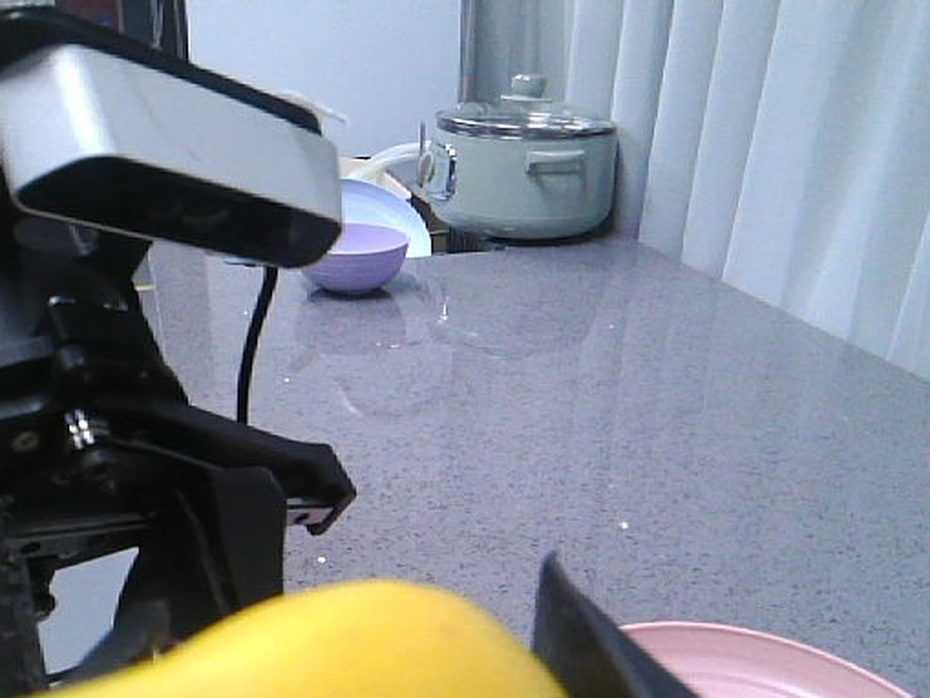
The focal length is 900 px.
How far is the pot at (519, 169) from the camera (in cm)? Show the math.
True span ≈ 25.9 cm
Edges: (423, 149), (614, 164)
Apparent span = √((614 - 423)² + (164 - 149)²) = 192 px
Distance from the camera = focal length × true span / apparent span = 900 × 25.9 / 192 = 121.4 cm
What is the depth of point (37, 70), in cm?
15.0
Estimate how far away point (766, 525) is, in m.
0.575
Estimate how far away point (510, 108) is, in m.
1.291
